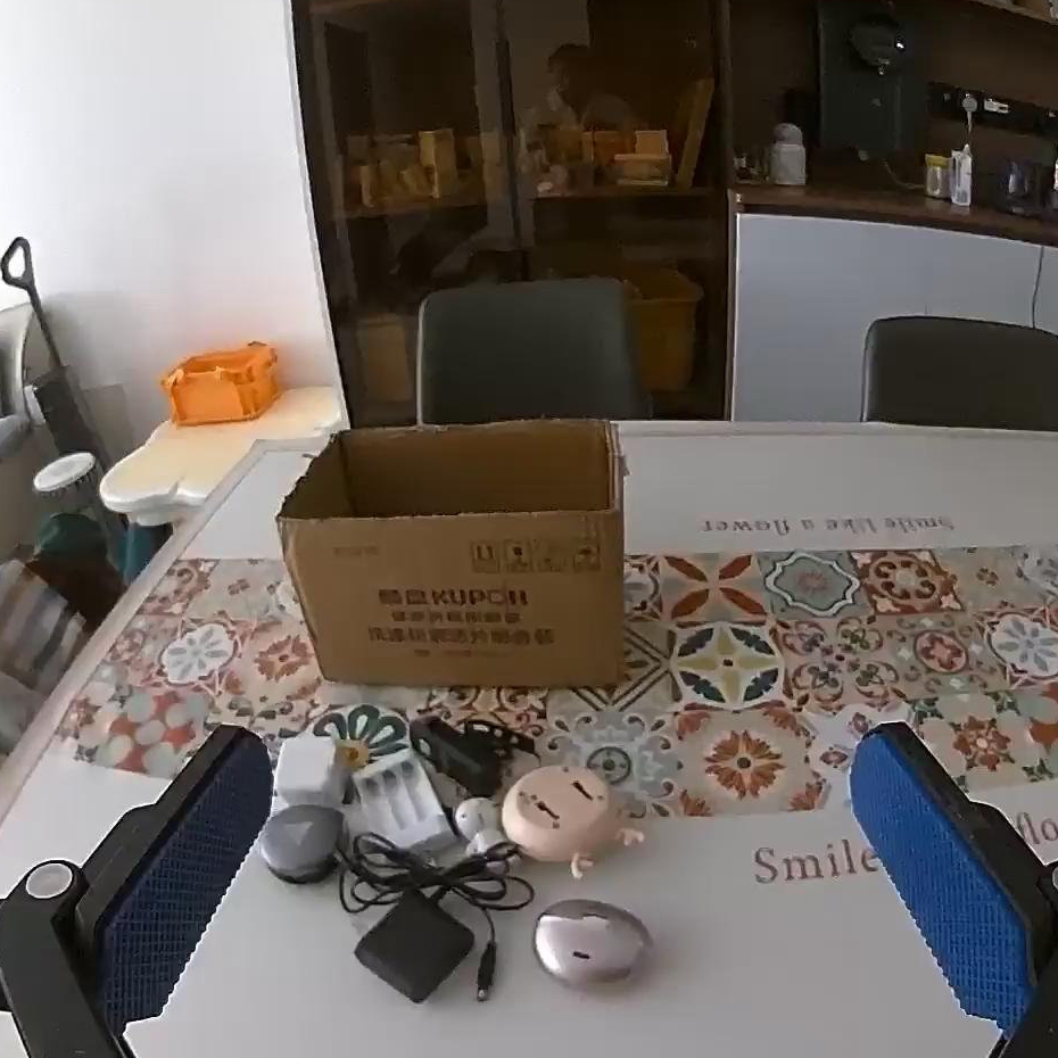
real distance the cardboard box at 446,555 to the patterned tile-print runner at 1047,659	0.501 m
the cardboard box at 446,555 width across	0.229 m
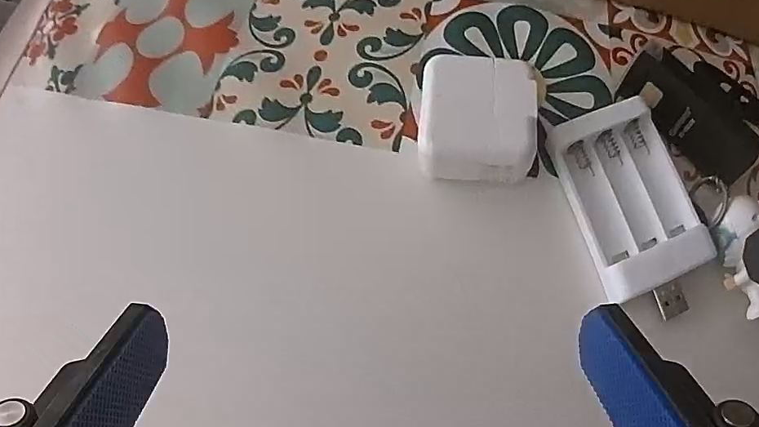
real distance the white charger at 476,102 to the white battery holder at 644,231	0.086 m
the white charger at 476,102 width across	0.043 m
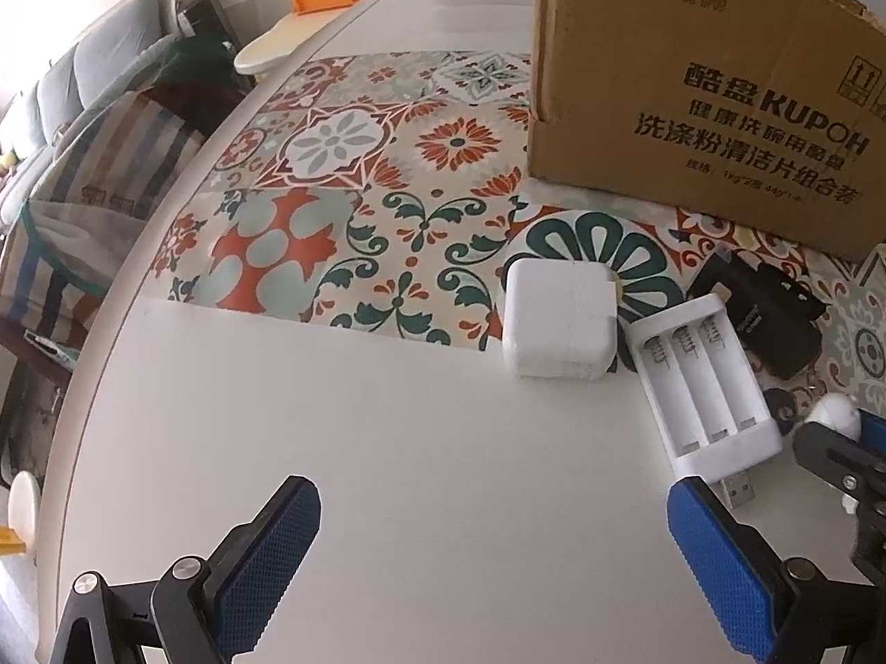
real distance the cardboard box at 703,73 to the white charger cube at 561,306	0.124 m
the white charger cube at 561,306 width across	0.043 m
